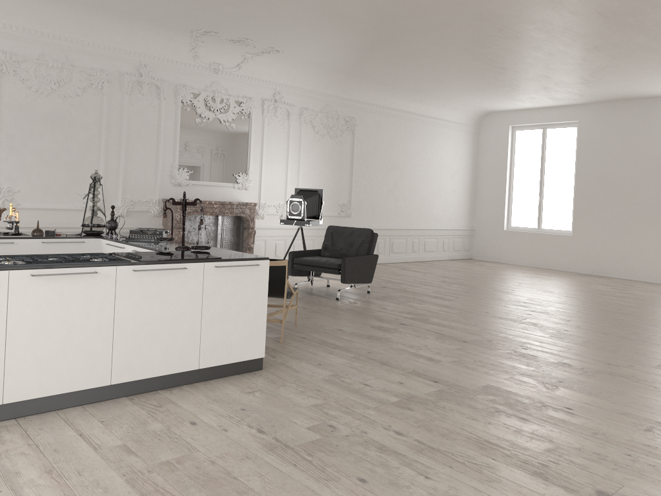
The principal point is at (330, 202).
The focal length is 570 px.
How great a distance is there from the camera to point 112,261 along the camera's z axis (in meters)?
3.68

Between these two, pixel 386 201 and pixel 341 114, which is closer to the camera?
pixel 341 114

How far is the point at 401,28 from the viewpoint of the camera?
8.04m

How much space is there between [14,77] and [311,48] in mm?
4349

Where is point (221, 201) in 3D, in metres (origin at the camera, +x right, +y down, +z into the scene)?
(-1.85, -0.02, 9.66)

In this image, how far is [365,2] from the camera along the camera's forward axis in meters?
7.04

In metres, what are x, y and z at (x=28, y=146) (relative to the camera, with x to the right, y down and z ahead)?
(-4.13, -0.76, 7.82)

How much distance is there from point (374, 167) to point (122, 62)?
574cm

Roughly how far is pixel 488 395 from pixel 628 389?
48.0 inches

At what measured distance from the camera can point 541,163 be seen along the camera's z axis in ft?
45.3

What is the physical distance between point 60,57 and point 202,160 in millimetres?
2636

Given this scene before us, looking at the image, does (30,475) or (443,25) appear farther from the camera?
(443,25)

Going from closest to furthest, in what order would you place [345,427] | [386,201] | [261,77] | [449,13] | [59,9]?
[345,427], [449,13], [59,9], [261,77], [386,201]

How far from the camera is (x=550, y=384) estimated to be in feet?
14.7

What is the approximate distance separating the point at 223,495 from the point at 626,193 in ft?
39.0

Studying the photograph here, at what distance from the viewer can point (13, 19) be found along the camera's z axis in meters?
7.59

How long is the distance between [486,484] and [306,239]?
8484 mm

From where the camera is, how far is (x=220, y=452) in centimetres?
302

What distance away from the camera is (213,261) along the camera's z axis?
417cm

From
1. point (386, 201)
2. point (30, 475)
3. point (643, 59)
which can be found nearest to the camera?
point (30, 475)

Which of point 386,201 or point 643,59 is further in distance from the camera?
point 386,201

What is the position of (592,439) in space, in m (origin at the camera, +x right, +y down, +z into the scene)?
(1.58, 1.43, 3.44)

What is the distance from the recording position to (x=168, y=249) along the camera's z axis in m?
4.67
